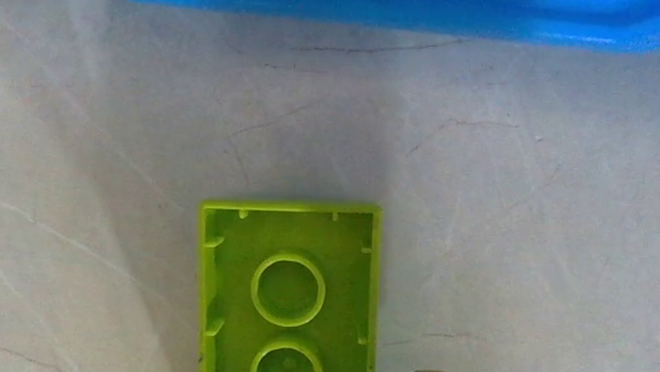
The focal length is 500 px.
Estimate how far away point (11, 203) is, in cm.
10.5
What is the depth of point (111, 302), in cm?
10.5
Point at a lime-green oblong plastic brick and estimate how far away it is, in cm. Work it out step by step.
Position in the image: (289, 267)
Edge pixels: (202, 357), (374, 357)
Apparent size = 374 - 202 = 172 px
Physical size ~ 3.1 cm
Distance from the camera = focal length * physical size / apparent size = 500 * 3.1 / 172 = 9.0 cm
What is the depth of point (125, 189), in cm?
10.2
